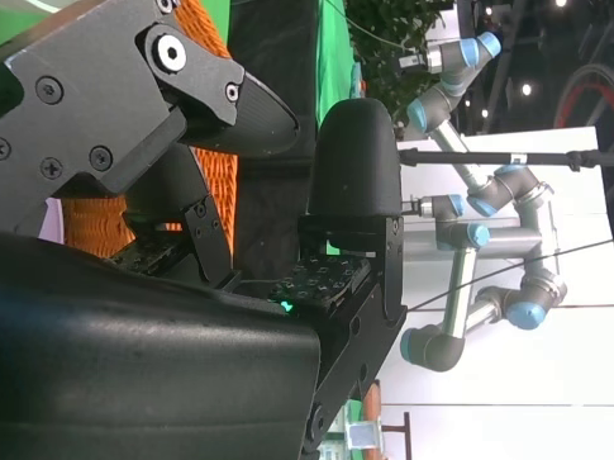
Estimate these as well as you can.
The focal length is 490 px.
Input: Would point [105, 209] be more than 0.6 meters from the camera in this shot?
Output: nope
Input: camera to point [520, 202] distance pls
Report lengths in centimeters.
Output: approximately 177.6 centimeters
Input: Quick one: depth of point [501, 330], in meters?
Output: approximately 1.967 meters
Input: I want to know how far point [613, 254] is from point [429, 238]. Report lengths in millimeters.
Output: approximately 771 millimeters
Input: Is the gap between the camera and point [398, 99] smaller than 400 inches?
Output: yep
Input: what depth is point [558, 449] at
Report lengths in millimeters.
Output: approximately 1825 millimeters
